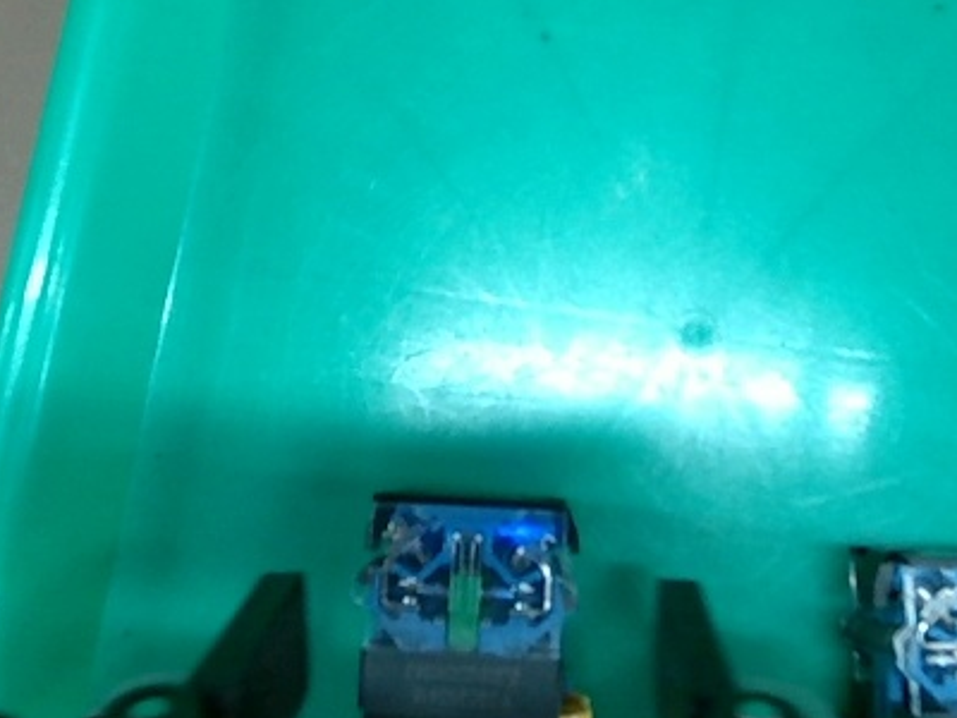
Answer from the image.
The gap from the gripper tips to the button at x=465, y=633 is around 1.8 cm.
